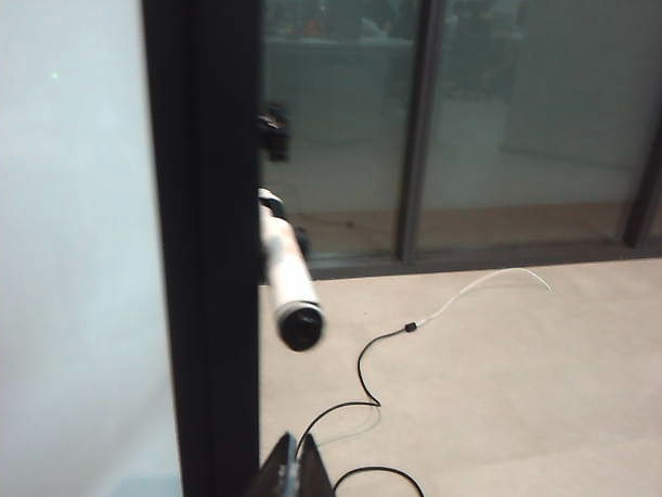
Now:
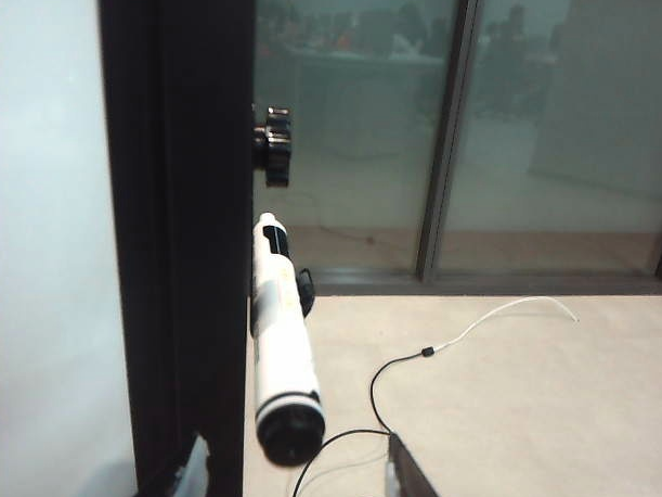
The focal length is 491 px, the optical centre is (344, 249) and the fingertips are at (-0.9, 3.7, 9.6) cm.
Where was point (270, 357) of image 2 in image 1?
[281, 281]
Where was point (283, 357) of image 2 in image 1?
[291, 281]
